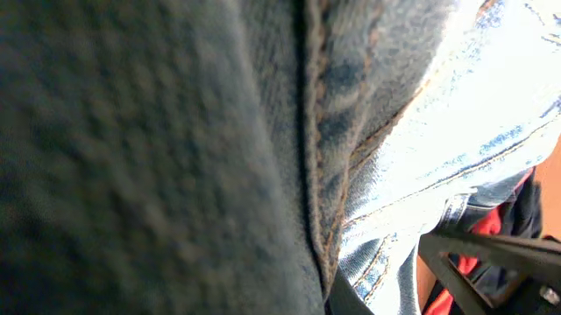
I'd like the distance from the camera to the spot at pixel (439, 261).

170 mm.

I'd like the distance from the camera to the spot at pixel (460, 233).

167 mm.

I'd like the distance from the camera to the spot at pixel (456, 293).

164 mm.

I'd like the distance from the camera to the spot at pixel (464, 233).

167 mm.

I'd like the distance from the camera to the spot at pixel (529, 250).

146 mm.

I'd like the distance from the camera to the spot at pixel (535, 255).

144 mm.

